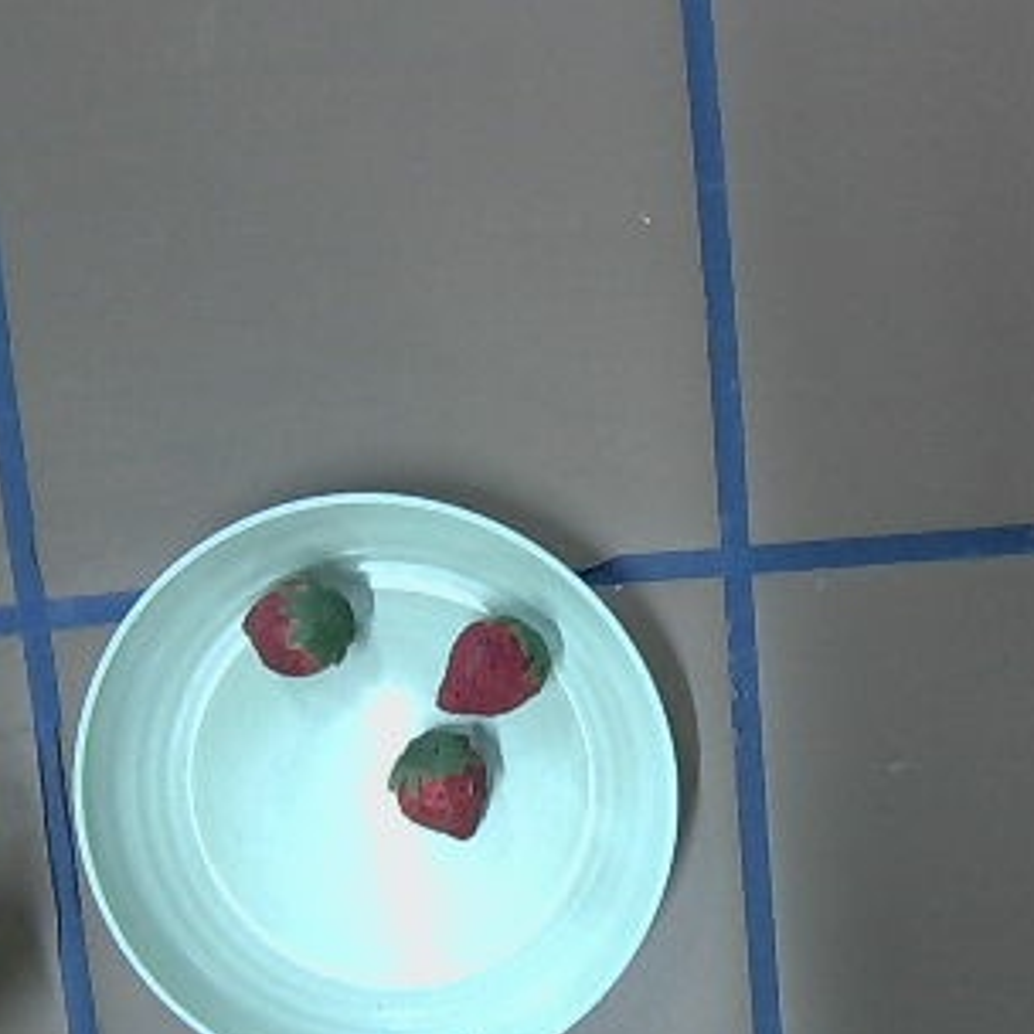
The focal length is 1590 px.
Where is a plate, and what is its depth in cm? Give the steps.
Position in the image: (321, 933)
Edge pixels: (81, 832), (673, 745)
Size in the image = √((673 − 81)² + (832 − 745)²) = 598 px
True size ≈ 19.8 cm
Depth = focal length × true size / size in the image = 1590 × 19.8 / 598 = 52.6 cm
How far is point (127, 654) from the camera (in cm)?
52.1
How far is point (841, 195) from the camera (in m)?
0.521
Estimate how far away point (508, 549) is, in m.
0.515
